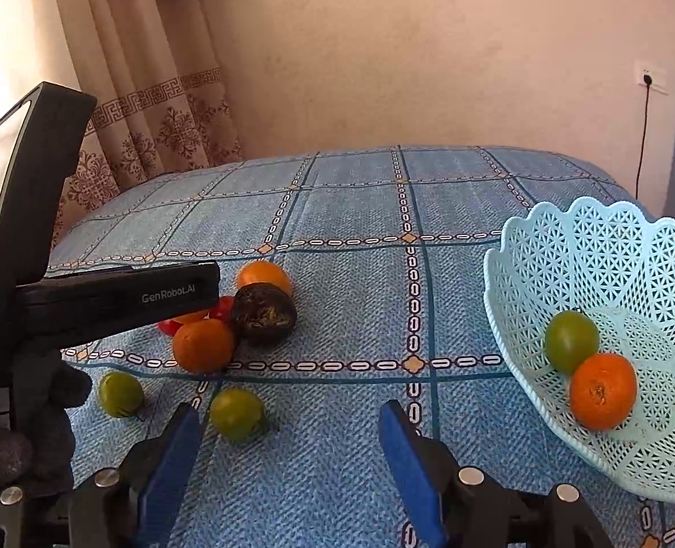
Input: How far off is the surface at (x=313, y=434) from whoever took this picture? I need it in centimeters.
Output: It's roughly 16.8 centimeters from the lens.
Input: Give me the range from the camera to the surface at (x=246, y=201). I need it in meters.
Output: Approximately 0.397 meters.
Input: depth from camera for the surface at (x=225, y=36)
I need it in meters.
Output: Close to 0.930 meters.
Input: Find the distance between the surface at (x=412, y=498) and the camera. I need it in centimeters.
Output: The depth is 7.9 centimeters.
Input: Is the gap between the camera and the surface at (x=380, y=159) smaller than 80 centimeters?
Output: yes
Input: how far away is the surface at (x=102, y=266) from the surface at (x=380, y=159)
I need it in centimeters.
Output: The distance is about 38.0 centimeters.
